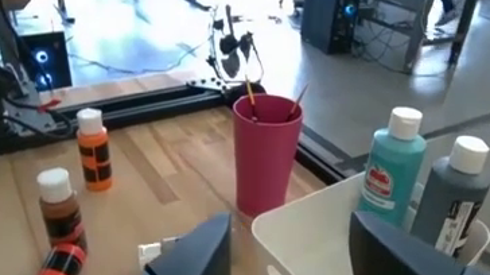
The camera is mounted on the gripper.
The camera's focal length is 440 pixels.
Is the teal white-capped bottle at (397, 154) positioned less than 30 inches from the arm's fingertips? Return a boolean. true
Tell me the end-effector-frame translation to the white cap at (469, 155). right: 6.3 inches; down: 2.7 inches; forward: 9.4 inches
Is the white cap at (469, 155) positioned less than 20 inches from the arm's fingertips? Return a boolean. true
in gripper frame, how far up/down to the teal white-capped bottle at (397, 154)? down: 3.3 inches
